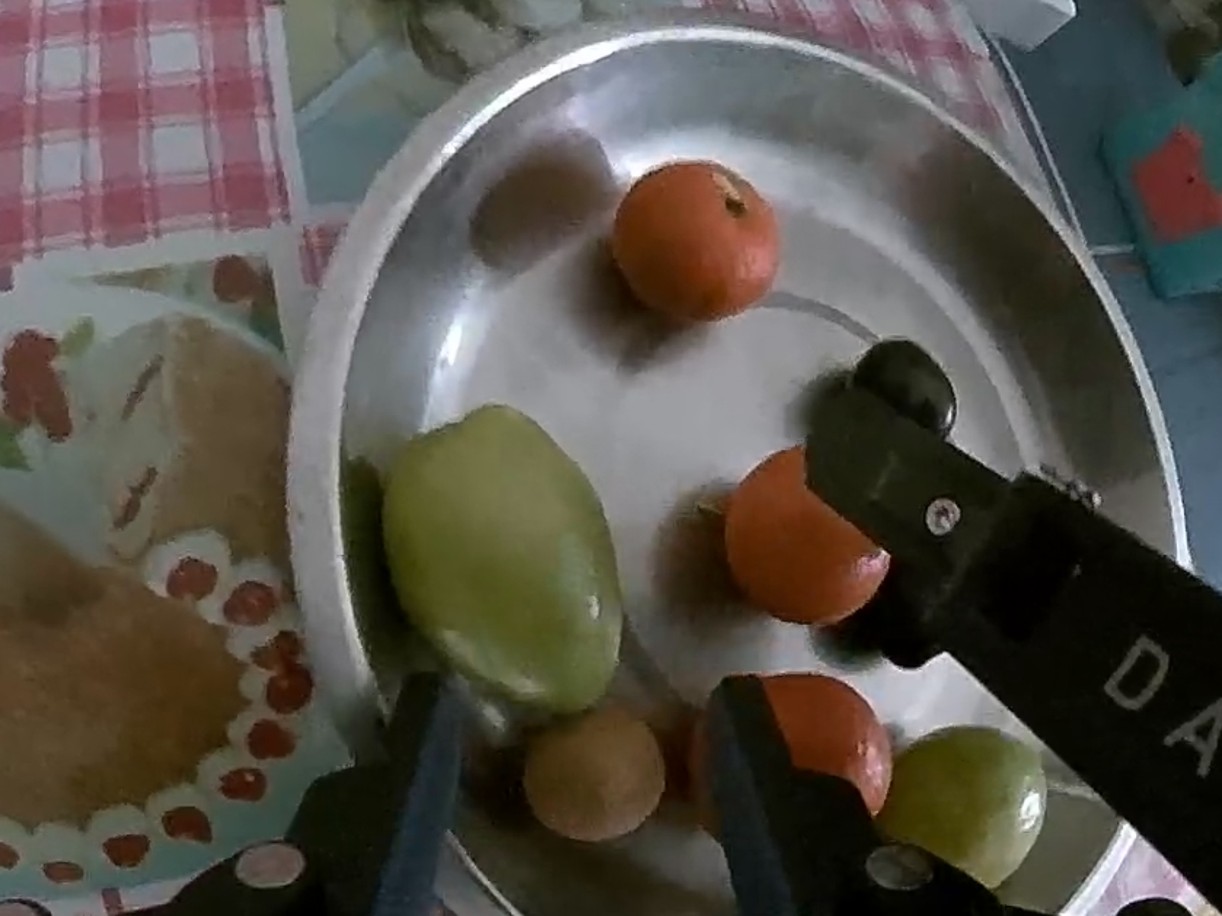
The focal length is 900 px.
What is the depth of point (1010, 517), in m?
0.070
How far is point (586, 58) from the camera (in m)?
0.170
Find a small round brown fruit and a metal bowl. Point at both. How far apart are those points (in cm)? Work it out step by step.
Small round brown fruit: at (691, 241), depth ≈ 17.6 cm
Metal bowl: at (472, 281), depth ≈ 17.7 cm
Offset across the image ≈ 4.5 cm
Depth offset = 17.7 − 17.6 = 0.1 cm
Straight-line distance = √(offset across the image² + depth offset²) = √(4.5² + 0.1²) = 4.5 cm
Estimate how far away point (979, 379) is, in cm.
23.3
